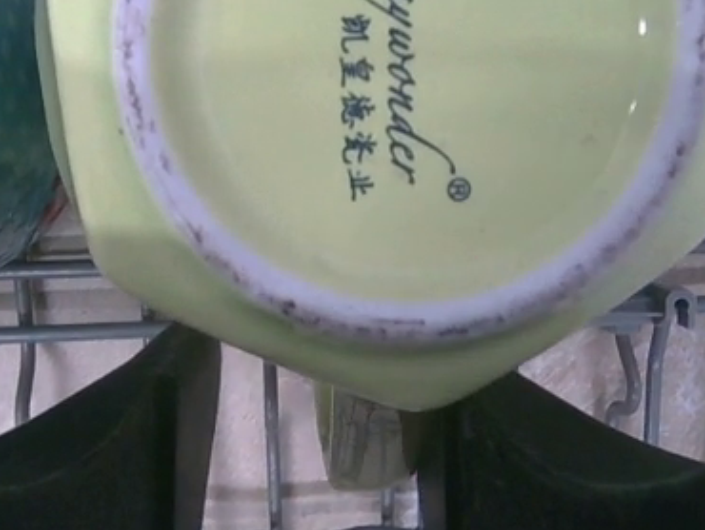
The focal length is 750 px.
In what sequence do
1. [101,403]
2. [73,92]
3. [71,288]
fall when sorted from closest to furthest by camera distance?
[73,92] → [101,403] → [71,288]

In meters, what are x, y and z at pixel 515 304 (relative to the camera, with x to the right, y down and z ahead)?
(0.013, 0.003, 0.063)

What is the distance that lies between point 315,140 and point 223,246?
0.01 metres

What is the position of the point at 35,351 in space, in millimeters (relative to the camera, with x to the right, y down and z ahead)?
(-78, 21, 180)

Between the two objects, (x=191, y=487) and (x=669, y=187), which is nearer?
(x=669, y=187)

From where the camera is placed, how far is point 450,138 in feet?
0.20

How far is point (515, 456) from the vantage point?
75 millimetres

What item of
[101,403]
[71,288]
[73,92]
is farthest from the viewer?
[71,288]

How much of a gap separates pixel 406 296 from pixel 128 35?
3.0cm

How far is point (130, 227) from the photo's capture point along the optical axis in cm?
6.0

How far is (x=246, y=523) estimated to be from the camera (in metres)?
0.20

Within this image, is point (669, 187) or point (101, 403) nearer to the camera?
point (669, 187)

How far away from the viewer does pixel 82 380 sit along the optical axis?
0.18 metres

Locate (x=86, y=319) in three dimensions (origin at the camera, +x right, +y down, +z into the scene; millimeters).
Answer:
(-65, 13, 179)

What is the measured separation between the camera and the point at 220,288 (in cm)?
6.2

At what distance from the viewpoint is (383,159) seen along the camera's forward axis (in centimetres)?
6.1

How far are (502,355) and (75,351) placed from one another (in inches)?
5.56

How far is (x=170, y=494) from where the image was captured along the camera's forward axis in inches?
3.59

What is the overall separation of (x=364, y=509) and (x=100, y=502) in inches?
5.72

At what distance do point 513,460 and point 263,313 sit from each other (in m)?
0.03

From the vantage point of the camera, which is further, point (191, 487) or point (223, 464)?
point (223, 464)

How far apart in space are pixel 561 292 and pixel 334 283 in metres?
0.02

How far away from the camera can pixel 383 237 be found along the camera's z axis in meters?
0.06
